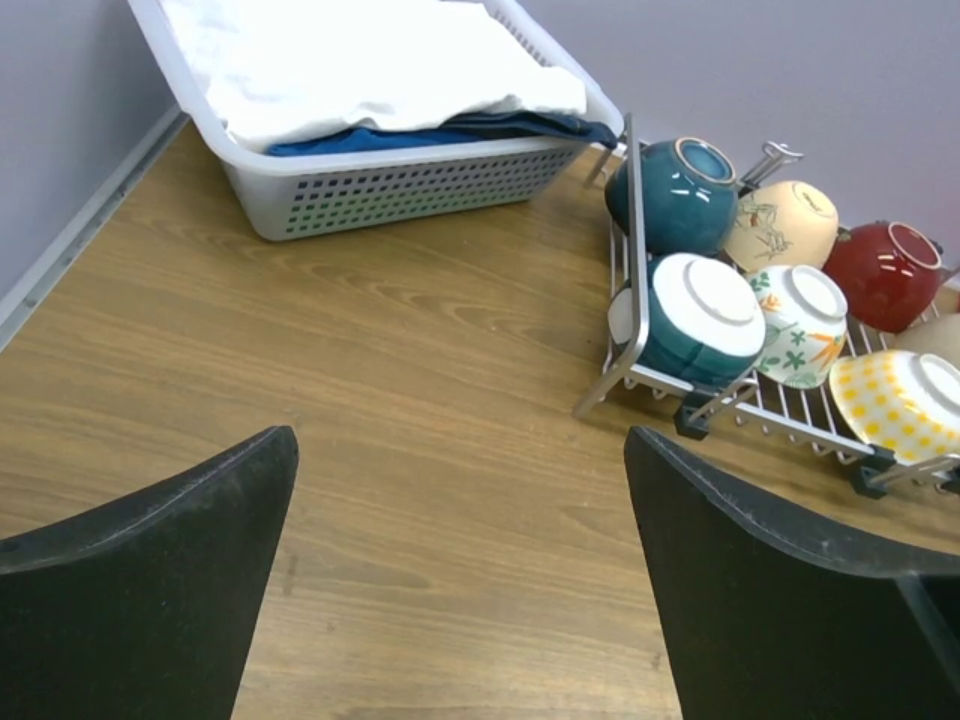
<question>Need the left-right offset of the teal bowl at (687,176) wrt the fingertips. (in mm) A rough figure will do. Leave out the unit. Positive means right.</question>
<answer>+176</answer>
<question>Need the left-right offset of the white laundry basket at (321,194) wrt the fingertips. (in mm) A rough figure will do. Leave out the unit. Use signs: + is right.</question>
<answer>-104</answer>
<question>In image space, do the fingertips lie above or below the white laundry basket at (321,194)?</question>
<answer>below</answer>
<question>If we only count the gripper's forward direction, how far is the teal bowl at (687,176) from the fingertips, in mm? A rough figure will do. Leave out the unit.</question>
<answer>351</answer>
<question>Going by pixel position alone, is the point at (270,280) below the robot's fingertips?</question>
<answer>no</answer>
